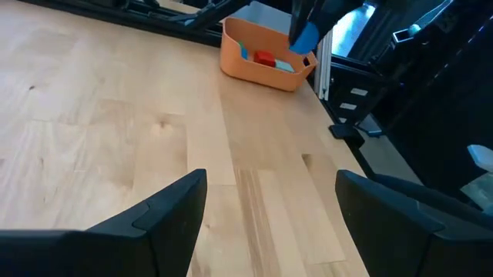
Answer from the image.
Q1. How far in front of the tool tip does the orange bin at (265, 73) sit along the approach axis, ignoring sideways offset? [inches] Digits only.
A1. 12.1

